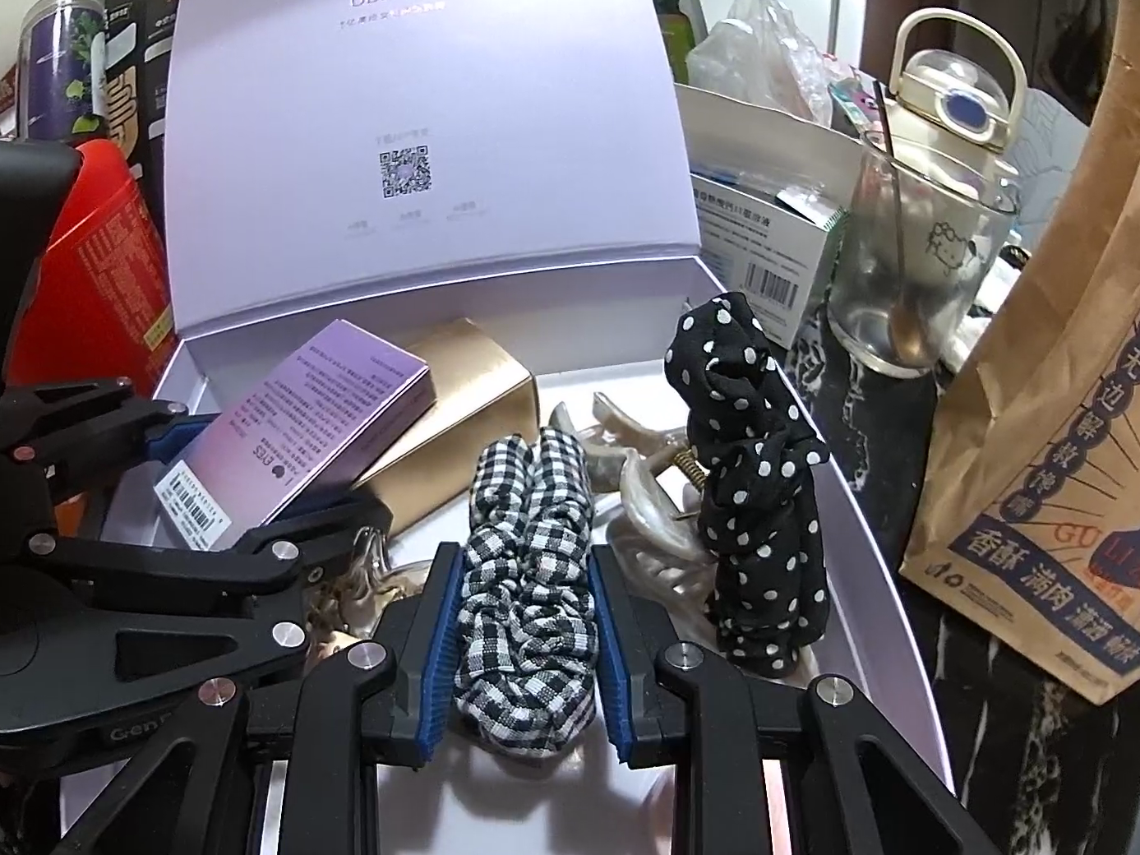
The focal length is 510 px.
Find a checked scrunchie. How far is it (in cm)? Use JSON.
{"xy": [528, 563], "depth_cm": 10.6}
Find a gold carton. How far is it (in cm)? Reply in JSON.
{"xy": [470, 390], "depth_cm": 16.7}
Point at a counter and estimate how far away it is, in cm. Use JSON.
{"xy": [889, 423], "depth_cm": 19.6}
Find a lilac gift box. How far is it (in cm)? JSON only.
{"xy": [867, 593], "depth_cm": 10.2}
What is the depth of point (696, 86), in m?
0.239
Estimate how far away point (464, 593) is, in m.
0.105
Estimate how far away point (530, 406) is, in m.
0.177
